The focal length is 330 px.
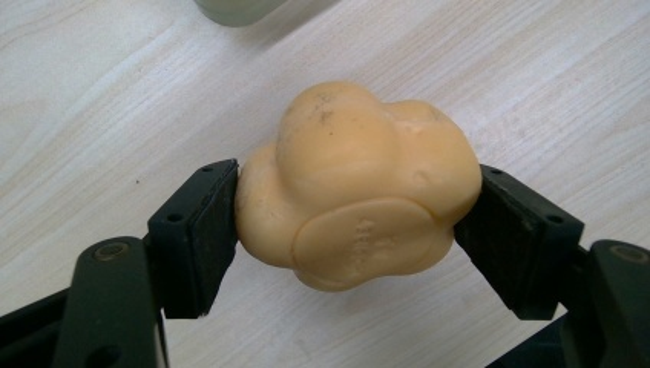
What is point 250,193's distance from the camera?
8.4 cm

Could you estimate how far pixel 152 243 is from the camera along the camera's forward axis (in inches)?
2.73

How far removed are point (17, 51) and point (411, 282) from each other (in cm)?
21.4

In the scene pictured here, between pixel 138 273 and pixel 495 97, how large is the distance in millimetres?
163

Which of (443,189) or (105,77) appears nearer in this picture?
(443,189)

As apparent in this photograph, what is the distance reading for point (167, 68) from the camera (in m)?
0.152

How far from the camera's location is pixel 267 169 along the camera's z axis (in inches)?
3.33

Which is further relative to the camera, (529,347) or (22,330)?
(529,347)

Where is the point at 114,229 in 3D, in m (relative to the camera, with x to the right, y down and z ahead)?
(-0.101, 0.022, 0.159)

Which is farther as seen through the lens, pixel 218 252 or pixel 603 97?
pixel 603 97

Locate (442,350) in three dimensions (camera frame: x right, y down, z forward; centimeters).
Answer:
(6.2, 8.7, 17.2)

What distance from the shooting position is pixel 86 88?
15.2 centimetres

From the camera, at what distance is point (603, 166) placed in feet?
0.540

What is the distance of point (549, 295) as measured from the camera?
0.074m

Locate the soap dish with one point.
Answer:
(236, 8)

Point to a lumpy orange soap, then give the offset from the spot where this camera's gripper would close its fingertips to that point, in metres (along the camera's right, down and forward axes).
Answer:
(356, 187), offset (-0.003, -0.006, -0.040)

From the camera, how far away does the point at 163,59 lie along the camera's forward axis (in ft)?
0.497

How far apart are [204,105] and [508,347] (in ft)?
0.645

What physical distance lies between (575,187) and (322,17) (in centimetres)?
15.0
